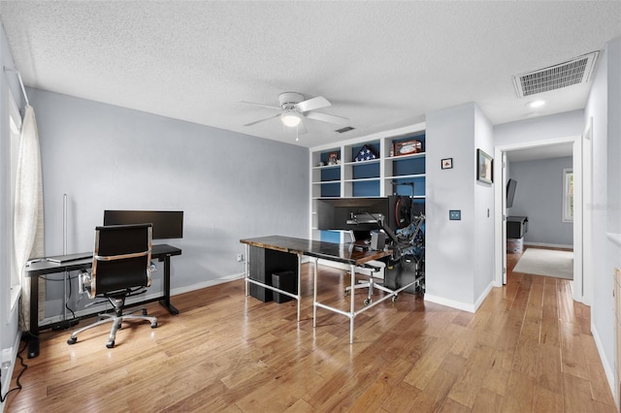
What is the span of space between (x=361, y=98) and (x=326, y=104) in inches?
30.8

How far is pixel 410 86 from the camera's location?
2.79 meters

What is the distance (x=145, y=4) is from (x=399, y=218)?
2.79 meters

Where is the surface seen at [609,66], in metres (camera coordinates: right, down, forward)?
(2.20, -1.03, 2.01)

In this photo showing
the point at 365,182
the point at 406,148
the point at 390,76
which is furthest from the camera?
the point at 365,182

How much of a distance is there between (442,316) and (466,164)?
1795mm

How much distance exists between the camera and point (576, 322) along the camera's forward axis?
9.60 ft

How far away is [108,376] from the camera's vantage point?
2.04 m

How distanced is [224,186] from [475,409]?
3.96m

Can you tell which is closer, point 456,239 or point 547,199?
point 456,239

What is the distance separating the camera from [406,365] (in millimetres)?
2172

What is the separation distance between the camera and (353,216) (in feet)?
9.45

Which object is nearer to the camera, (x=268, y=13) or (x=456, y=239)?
(x=268, y=13)

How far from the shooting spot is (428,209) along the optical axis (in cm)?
360

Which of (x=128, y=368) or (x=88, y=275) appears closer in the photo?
(x=128, y=368)

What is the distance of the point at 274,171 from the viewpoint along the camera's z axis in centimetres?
512

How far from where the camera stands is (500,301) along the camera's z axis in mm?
3539

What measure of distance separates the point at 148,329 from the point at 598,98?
188 inches

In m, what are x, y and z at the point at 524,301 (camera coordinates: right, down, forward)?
(2.76, 1.23, 3.53)

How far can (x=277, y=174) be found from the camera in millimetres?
5191

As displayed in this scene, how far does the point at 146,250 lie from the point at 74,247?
1.08 metres

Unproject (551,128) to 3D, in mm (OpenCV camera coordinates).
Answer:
(3181, -1031, 3607)

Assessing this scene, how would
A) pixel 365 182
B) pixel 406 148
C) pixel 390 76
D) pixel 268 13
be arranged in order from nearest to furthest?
pixel 268 13 → pixel 390 76 → pixel 406 148 → pixel 365 182
